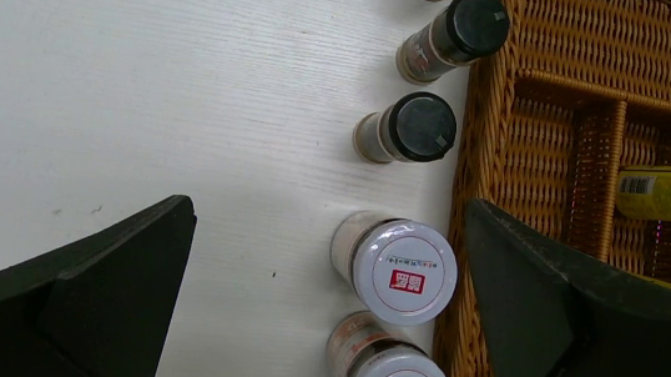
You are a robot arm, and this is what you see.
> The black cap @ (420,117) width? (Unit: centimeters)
3.9 centimeters.
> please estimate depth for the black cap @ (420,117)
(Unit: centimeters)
27.9 centimeters.
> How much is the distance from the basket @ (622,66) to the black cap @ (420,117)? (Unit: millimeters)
251 millimeters.
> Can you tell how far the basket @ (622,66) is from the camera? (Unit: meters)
0.422 meters.
